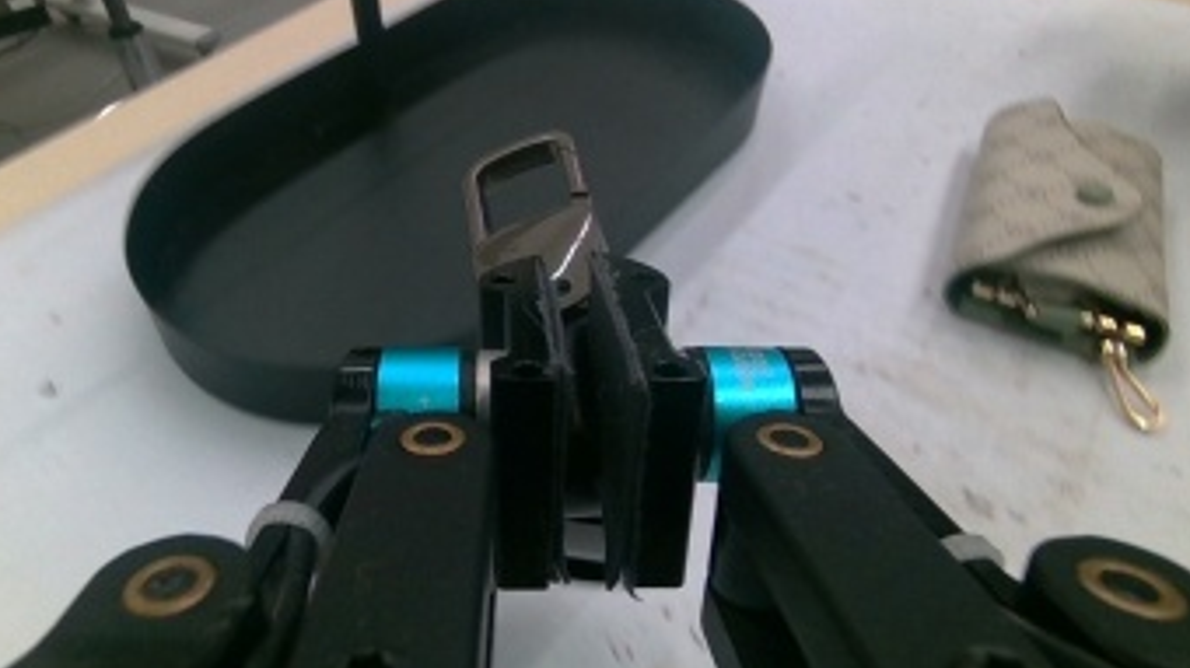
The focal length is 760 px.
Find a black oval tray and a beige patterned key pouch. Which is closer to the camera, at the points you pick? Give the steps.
Black oval tray: pixel (295, 243), depth ≈ 28.9 cm
Beige patterned key pouch: pixel (1058, 250), depth ≈ 24.1 cm
Comparison: 24.1 < 28.9
Closer: beige patterned key pouch
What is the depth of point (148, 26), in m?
1.658
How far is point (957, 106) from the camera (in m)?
0.346
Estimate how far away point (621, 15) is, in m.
0.391
